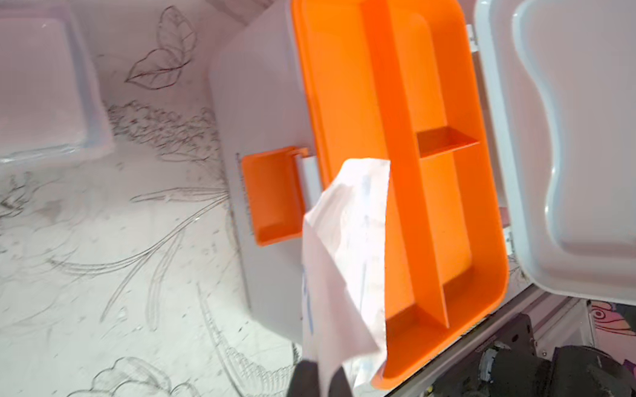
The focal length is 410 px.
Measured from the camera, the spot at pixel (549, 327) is 612 millimeters away.
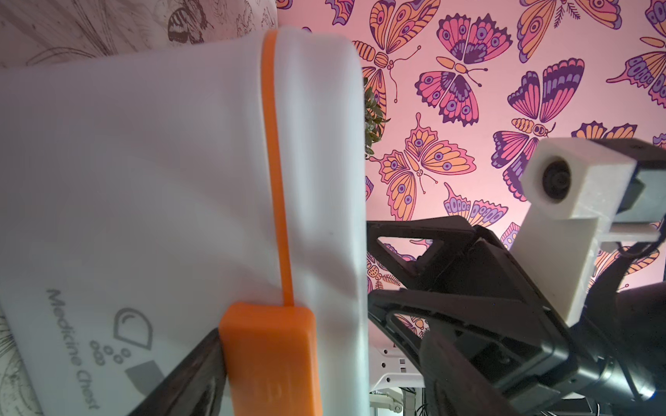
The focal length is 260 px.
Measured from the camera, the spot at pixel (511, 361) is 132 millimeters away.
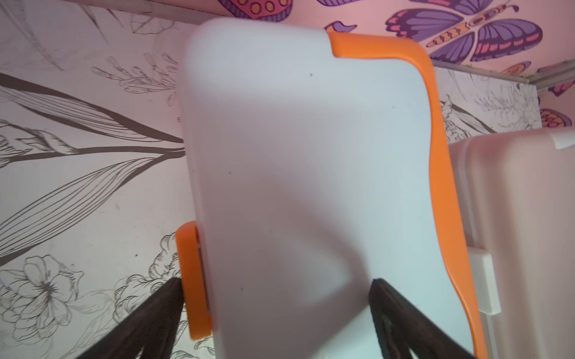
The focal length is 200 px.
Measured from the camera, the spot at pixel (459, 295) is 110 millimeters away.
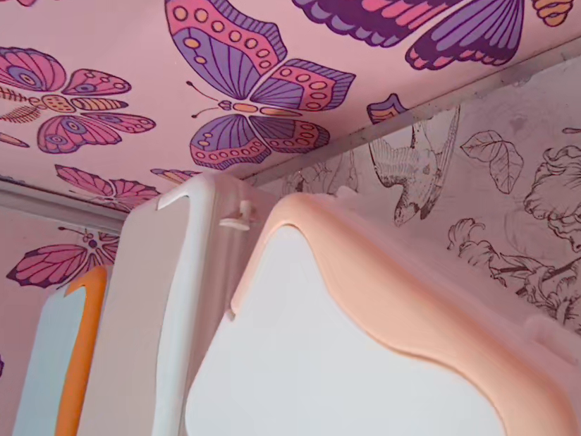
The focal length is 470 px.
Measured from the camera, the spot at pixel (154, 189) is 802 millimeters away.
